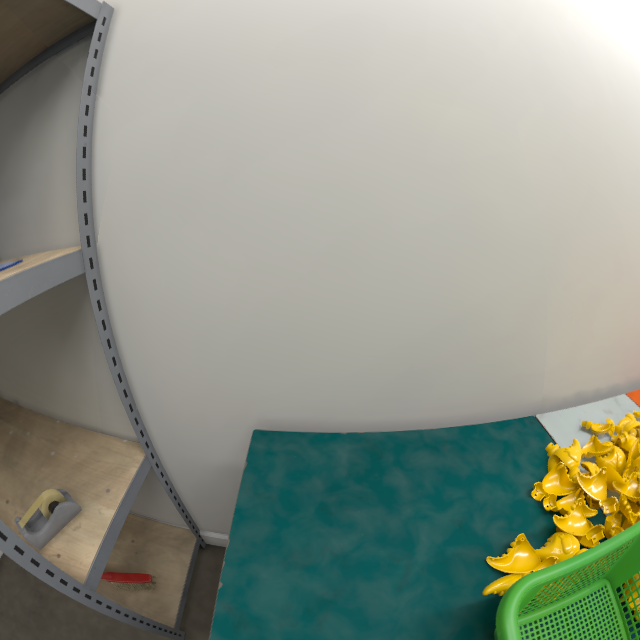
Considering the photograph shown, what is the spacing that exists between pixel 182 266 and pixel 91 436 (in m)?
0.554

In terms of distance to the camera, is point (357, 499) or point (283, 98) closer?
point (283, 98)

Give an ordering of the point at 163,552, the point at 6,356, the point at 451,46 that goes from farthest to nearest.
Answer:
the point at 163,552
the point at 6,356
the point at 451,46

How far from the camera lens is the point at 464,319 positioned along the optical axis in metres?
0.443

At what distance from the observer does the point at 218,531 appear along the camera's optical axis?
0.747 m

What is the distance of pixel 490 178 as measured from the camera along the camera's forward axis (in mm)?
350

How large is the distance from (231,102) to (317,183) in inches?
6.93

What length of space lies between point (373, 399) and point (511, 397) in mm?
320

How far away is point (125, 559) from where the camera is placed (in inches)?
22.26

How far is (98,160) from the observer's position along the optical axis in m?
0.326

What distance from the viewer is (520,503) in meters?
0.307

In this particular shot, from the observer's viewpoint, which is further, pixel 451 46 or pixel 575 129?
pixel 575 129

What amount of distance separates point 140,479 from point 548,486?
80.4 centimetres

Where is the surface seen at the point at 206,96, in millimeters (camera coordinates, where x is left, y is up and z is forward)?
(162, 318, 304)

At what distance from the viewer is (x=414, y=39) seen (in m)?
0.265

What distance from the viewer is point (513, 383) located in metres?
0.502

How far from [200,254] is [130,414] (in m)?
0.377

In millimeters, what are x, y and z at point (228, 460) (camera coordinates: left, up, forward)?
(207, -317, 578)

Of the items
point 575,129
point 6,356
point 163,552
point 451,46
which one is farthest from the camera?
point 163,552

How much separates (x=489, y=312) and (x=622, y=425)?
1.704ft

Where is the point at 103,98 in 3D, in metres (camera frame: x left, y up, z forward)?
(0.359, 0.368, 0.281)

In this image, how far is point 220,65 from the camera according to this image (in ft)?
0.930

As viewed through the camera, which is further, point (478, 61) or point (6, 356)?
point (6, 356)
